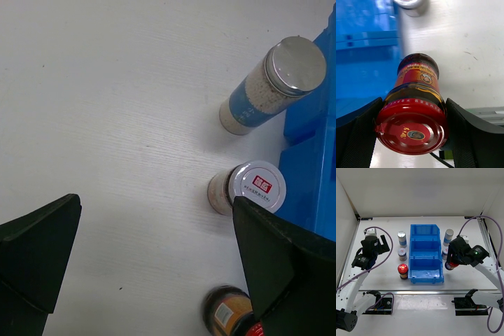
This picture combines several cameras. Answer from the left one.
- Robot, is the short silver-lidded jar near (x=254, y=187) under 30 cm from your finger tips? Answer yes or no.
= yes
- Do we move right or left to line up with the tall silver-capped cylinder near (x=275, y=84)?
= right
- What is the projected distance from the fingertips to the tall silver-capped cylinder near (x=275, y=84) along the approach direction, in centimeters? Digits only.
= 15.0
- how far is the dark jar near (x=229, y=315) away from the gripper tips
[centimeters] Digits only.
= 20.3
